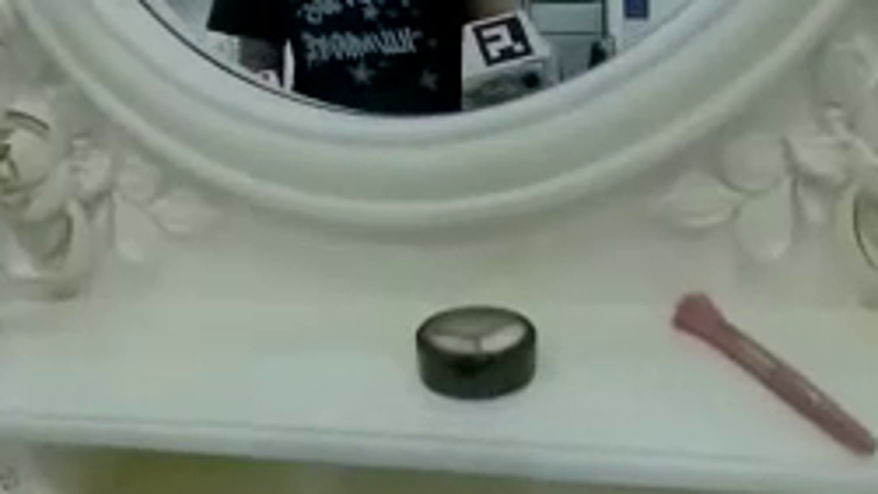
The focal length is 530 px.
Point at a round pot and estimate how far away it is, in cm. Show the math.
Pixel: (480, 348)
Edges: (418, 353), (536, 353)
Span in pixels = 536 − 418 = 118 px
True span ≈ 4.6 cm
Depth = focal length × true span ÷ span in pixels = 530 × 4.6 ÷ 118 = 20.7 cm
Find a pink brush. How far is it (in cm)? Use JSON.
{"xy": [778, 369], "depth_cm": 18.8}
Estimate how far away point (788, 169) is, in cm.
22.7
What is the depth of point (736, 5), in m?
0.194
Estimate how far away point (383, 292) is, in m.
0.280
